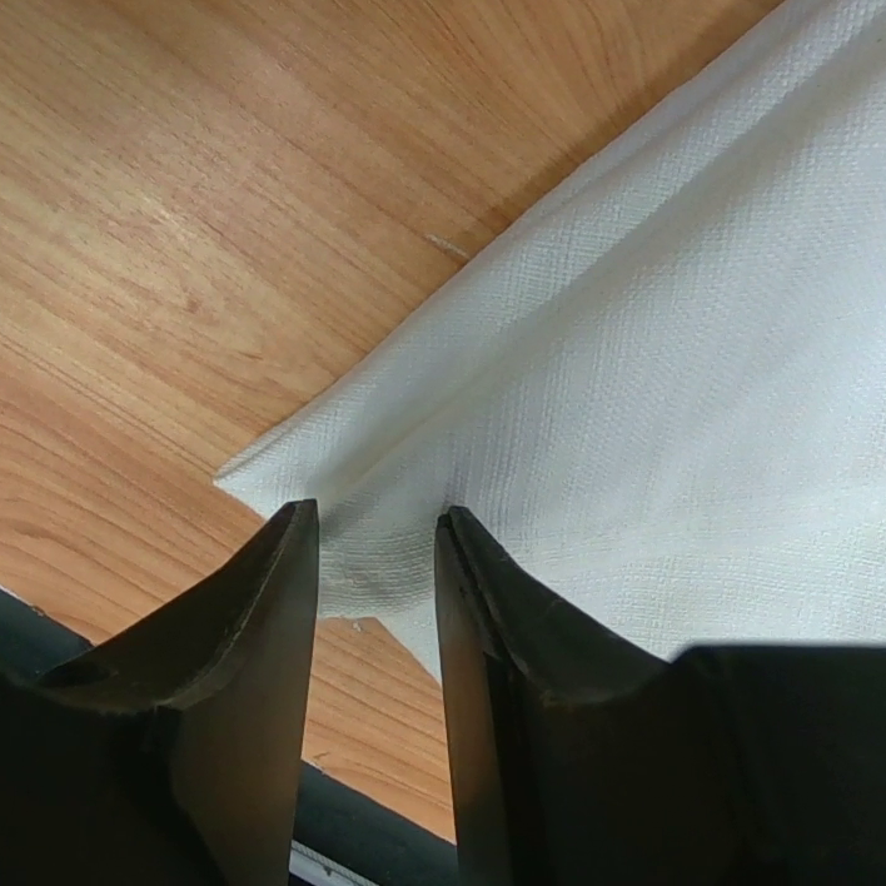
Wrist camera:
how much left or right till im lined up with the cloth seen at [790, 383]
0.080 m to the right
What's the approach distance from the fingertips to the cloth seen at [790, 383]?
approx. 0.024 m
